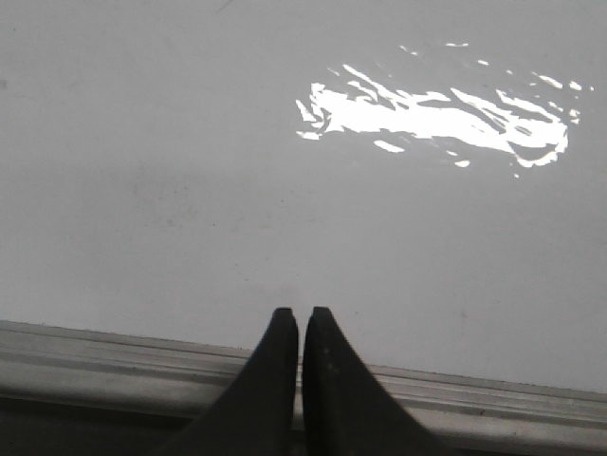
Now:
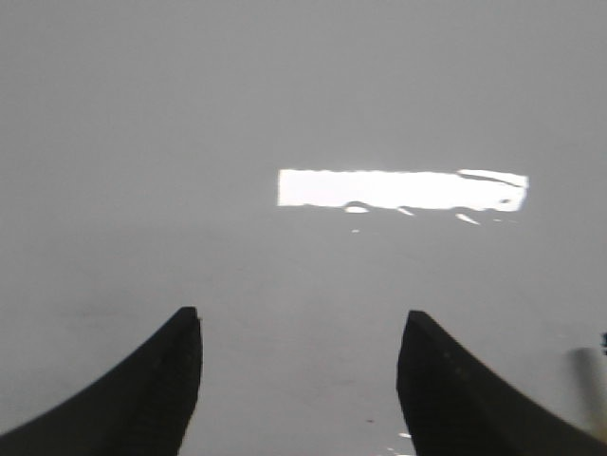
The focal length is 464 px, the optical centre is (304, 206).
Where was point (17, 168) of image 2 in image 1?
out of view
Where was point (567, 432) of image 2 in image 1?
on the gripper
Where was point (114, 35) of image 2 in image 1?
out of view
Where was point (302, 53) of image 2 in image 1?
out of view
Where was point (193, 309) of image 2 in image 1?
on the gripper
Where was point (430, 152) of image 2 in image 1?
out of view
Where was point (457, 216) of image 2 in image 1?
out of view
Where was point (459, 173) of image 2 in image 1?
out of view
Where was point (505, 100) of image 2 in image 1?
out of view
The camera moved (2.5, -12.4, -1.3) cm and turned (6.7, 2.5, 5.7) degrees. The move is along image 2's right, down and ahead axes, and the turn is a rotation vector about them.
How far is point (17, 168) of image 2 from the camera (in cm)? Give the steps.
In image 1: out of view, so can't triangulate
Depth by eye: about 22.4 cm
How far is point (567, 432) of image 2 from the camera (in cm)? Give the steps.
In image 1: it moves with the camera, so can't triangulate
Depth by eye: about 6.9 cm
